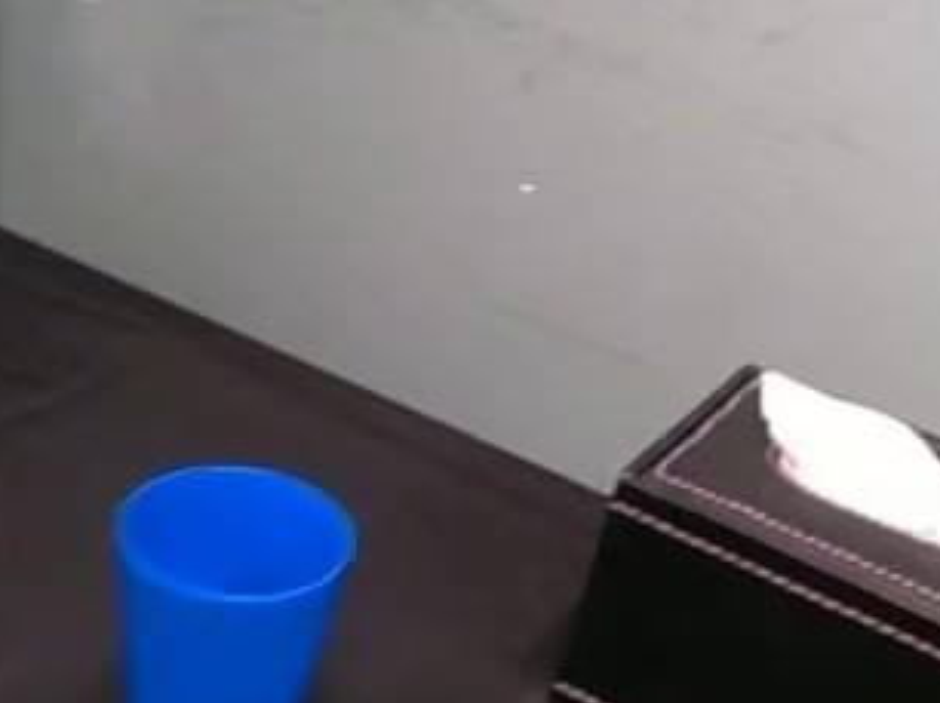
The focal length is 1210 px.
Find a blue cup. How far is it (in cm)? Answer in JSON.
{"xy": [235, 557], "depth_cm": 36.3}
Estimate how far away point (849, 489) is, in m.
0.385
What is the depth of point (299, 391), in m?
0.576
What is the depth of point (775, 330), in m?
0.752
